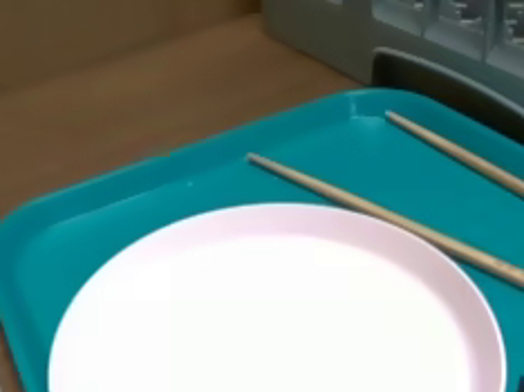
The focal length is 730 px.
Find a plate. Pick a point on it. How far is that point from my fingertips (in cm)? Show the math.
Where the fingertips would meet: pixel (164, 390), depth ~ 9.5 cm
Plate: pixel (276, 368), depth ~ 31.3 cm
Ahead = object depth - fingertip depth = 31.3 - 9.5 = 21.8 cm
Right of the fingertips ~ 4.6 cm
Down from the fingertips ~ 6.8 cm
Distance = sqrt(ahead**2 + right**2 + down**2) = sqrt(21.8**2 + 4.6**2 + 6.8**2) = 23.3 cm
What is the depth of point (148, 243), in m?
0.370
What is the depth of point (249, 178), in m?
0.450
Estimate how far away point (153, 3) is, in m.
0.654
